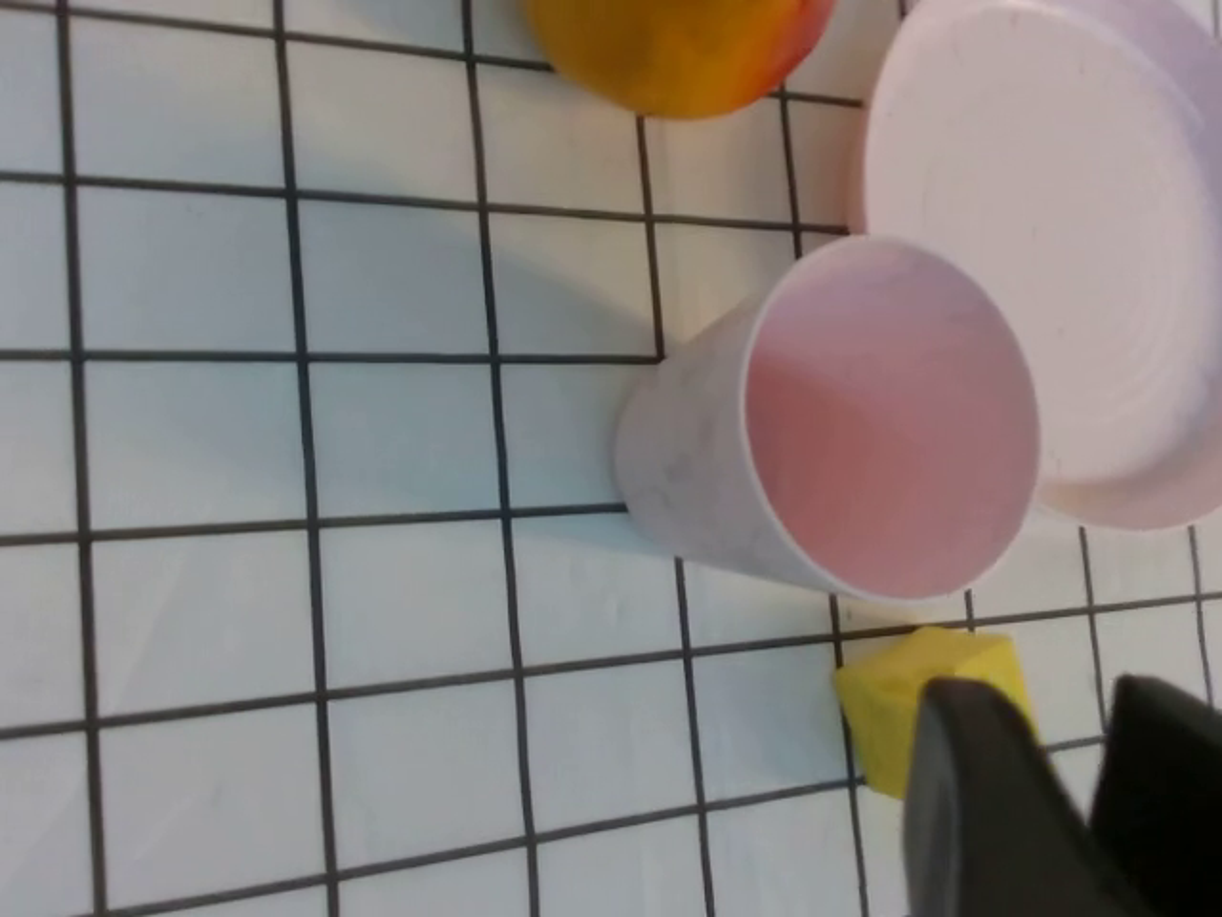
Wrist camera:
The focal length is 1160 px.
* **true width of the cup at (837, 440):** 0.088 m
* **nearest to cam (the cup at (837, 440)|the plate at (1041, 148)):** The cup
